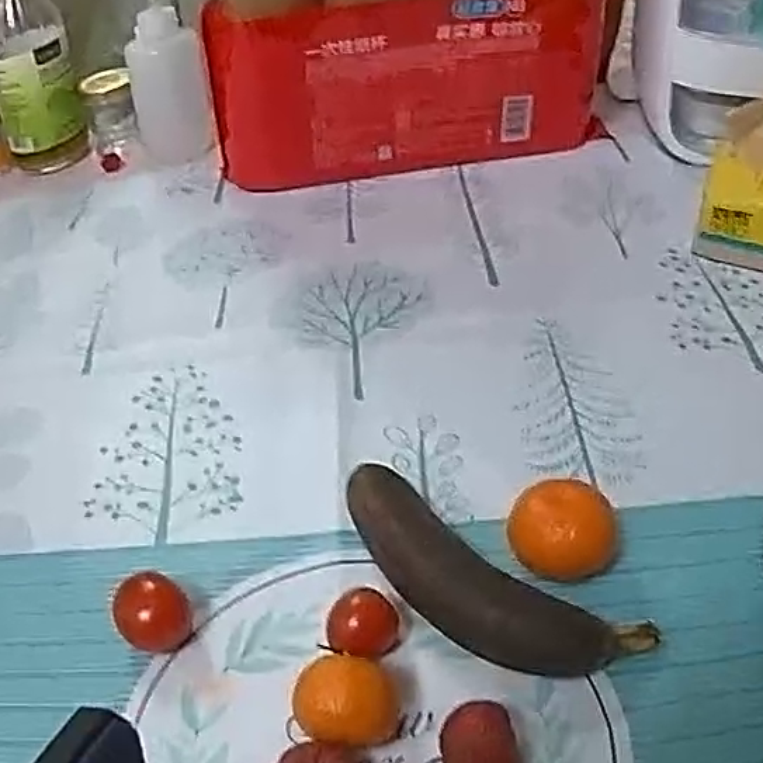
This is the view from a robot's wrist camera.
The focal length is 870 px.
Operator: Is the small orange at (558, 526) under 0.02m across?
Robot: No.
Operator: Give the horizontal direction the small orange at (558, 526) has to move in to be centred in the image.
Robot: Left.
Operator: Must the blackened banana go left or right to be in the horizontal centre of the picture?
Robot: Left.
